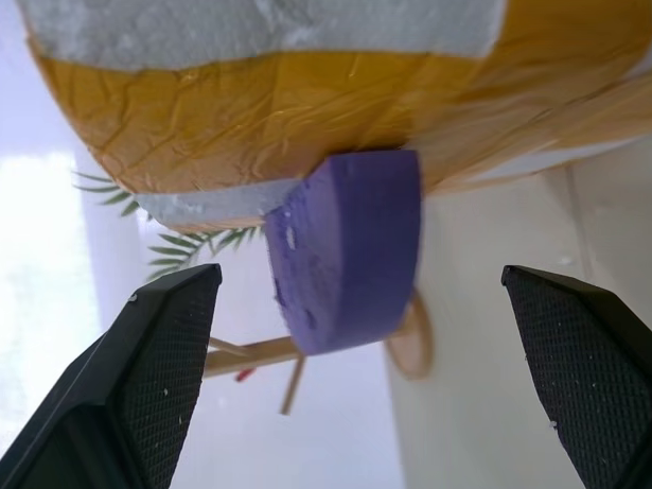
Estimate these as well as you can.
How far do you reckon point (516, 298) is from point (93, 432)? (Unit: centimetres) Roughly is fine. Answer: around 9 centimetres
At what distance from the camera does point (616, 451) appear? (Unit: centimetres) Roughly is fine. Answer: around 7 centimetres
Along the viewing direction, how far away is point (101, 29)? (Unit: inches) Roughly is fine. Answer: around 3 inches
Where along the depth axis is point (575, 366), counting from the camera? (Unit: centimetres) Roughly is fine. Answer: around 8 centimetres
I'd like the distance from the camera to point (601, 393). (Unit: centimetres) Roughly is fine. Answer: around 7 centimetres
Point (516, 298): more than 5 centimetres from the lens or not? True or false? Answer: true
